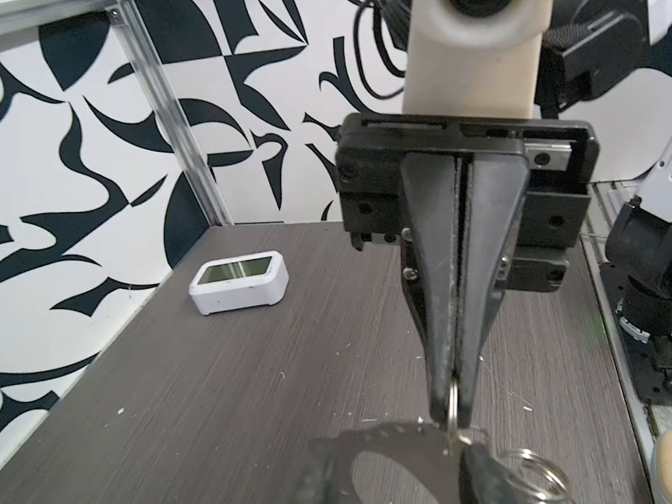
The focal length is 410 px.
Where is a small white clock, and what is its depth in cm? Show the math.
Pixel: (241, 282)
Edge pixels: (188, 290), (287, 275)
Size in pixels = √((287 − 188)² + (290 − 275)²) = 100 px
Real size ≈ 14.7 cm
Distance = focal length × real size ÷ size in pixels = 410 × 14.7 ÷ 100 = 60.3 cm
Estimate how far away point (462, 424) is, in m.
0.116
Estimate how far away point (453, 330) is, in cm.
12.4
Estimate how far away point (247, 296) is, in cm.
61.6
